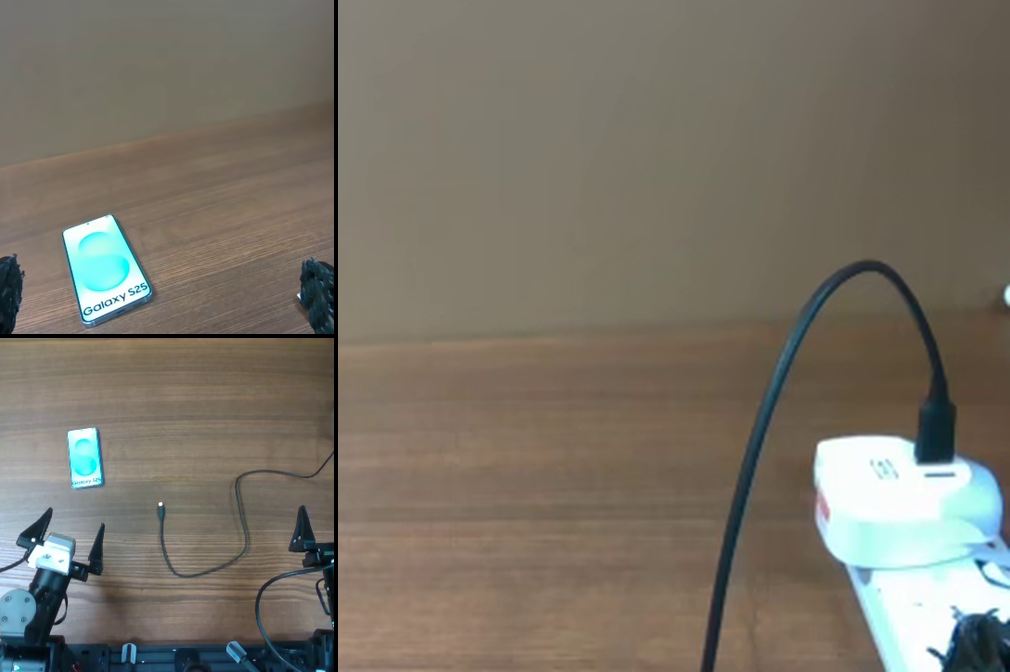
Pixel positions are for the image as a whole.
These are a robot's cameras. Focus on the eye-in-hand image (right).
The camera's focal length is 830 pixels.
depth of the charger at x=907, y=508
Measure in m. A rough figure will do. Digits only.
0.34
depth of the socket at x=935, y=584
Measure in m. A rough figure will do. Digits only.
0.34
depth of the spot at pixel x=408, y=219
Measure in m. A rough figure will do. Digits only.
0.58
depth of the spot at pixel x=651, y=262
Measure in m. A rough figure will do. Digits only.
0.62
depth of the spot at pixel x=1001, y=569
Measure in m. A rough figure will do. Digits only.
0.35
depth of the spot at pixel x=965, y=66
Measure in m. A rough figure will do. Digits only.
0.58
